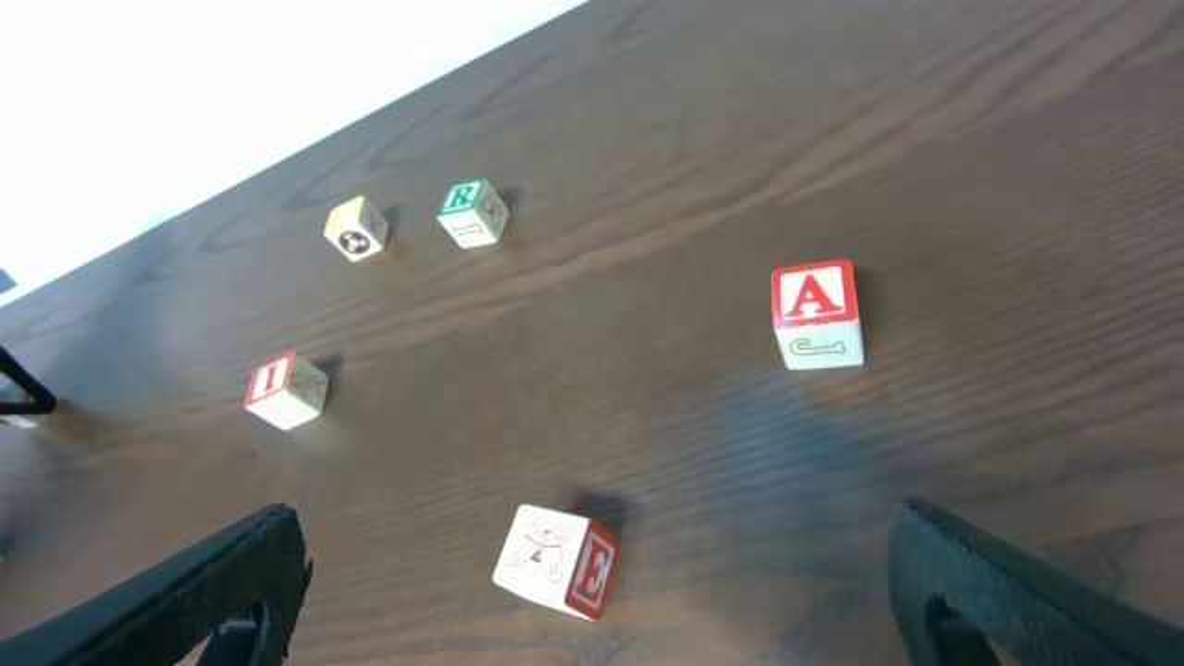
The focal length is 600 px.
The cube located at (816, 308) has a width of 2.9 cm.
From the viewpoint of this photo, the cube located at (816, 308) is 22.2 cm away.
